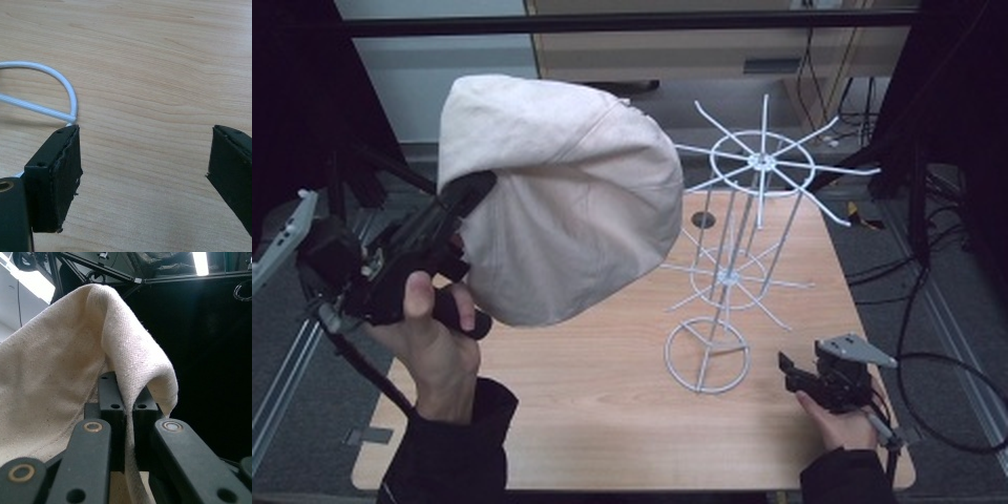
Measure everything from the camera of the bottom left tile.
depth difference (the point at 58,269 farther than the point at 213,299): 22.3 cm
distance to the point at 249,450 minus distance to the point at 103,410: 105.3 cm
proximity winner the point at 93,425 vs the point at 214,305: the point at 93,425
